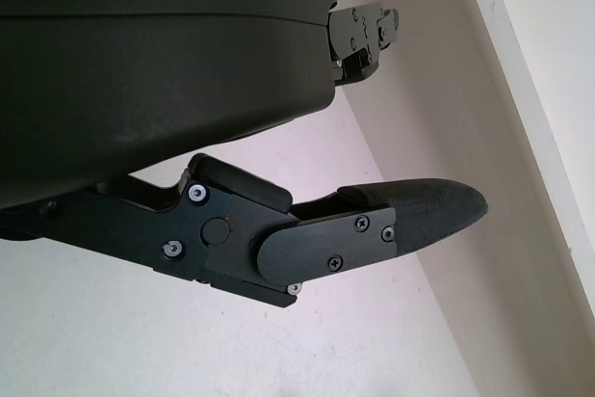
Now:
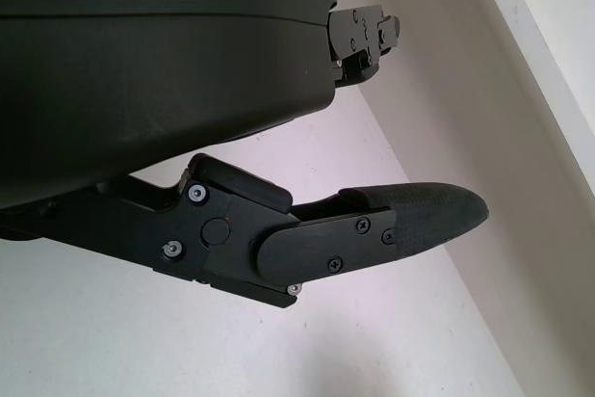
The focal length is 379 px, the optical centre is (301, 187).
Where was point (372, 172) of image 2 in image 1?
[342, 161]
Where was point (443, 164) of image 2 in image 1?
[412, 153]
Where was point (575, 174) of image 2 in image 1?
[533, 171]
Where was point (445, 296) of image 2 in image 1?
[403, 282]
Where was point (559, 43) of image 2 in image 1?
[531, 43]
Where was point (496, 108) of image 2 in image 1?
[466, 102]
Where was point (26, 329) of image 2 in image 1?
out of view
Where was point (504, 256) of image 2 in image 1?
[462, 244]
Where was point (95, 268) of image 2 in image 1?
[63, 270]
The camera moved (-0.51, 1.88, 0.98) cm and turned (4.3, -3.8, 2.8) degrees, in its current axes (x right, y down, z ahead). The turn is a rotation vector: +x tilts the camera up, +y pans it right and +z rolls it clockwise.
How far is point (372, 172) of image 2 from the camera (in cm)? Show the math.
Match in image 1: (342, 161)
Lens distortion: small
Without the rotation = (342, 161) rotated by (-4.3, 3.8, -2.8) degrees = (367, 187)
Disparity in y = 187 − 172 = 15 px
Pixels from centre = 187 − 187 = 0 px
Depth = (focal length × move down − pixels from centre × move ahead) ÷ disparity = (379 × 1.88 − 0 × 0.98) ÷ 15 = (712.52 − 0) ÷ 15 = 712.52 ÷ 15 = 47.5 cm
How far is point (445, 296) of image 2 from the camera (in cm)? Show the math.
Match in image 1: (403, 282)
Lens distortion: small
Without the rotation = (403, 282) rotated by (-4.3, 3.8, -2.8) degrees = (439, 309)
Disparity in y = 309 − 296 = 13 px
Pixels from centre = 309 − 187 = 122 px
Depth = (focal length × move down − pixels from centre × move ahead) ÷ disparity = (379 × 1.88 − 122 × 0.98) ÷ 13 = (712.52 − 119.56) ÷ 13 = 592.96 ÷ 13 = 45.6 cm
